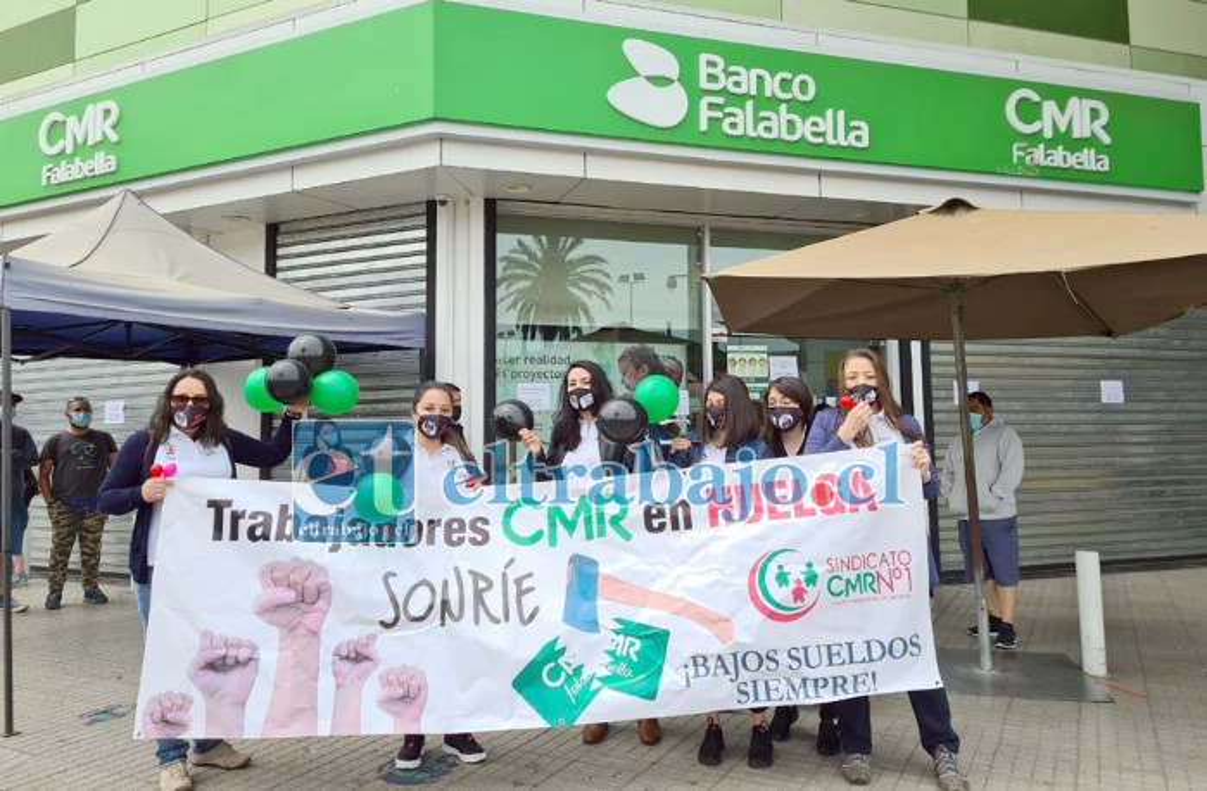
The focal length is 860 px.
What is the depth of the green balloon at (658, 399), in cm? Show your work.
Endpoints: (644, 377), (672, 417)
Real span ≈ 26.6 cm
Apparent span = √((672 − 644)² + (417 − 377)²) = 49 px
Distance = focal length × real span / apparent span = 860 × 26.6 / 49 = 466.9 cm
